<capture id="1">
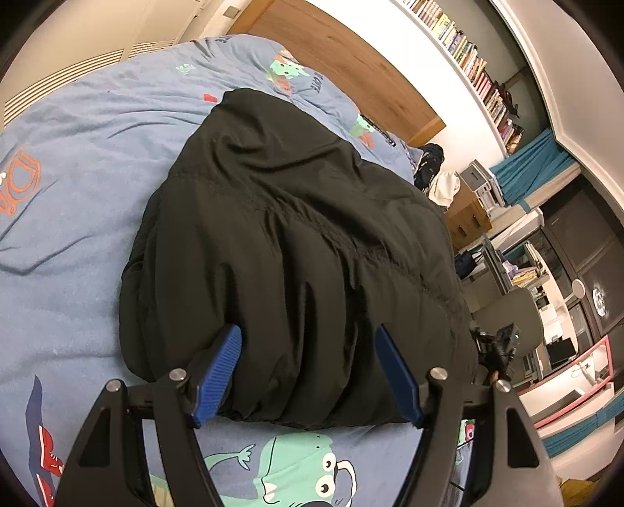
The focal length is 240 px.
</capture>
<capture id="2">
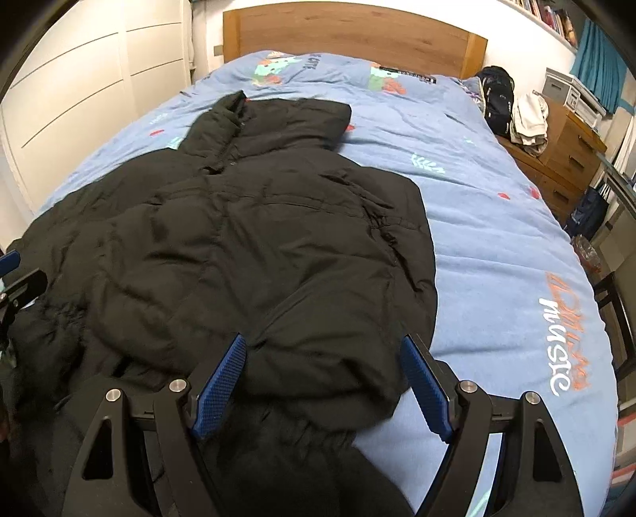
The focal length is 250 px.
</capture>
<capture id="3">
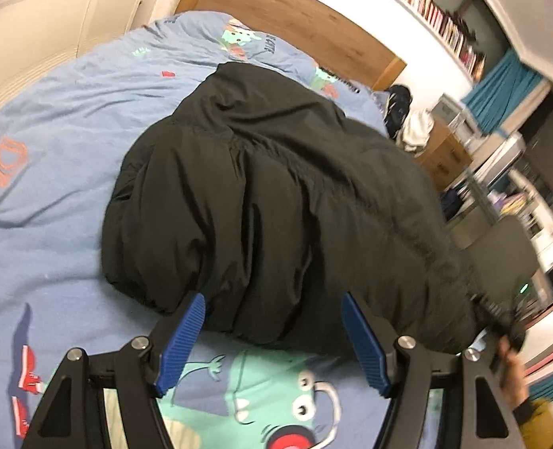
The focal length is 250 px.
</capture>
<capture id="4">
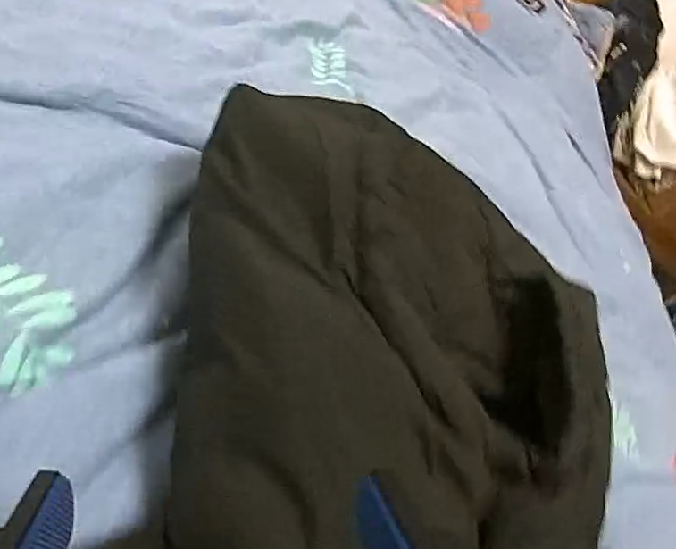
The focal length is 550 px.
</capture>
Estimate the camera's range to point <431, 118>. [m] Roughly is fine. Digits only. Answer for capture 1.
1.35
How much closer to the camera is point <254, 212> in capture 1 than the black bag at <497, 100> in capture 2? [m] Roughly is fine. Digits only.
0.67
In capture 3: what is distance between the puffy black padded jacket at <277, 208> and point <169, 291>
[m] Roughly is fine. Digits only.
0.10
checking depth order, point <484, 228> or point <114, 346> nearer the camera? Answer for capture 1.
point <114, 346>
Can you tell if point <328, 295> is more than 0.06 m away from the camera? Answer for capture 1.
Yes
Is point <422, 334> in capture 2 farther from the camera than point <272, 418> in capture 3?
No
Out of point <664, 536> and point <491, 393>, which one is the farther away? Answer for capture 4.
point <664, 536>
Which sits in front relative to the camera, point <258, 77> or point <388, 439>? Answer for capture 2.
point <388, 439>
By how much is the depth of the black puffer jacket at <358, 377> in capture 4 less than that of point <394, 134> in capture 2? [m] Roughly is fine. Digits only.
0.28
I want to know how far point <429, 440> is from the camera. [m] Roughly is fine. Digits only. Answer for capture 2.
0.14
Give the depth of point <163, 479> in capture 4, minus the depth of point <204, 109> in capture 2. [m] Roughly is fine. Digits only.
-0.37
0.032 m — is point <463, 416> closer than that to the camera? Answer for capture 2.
No
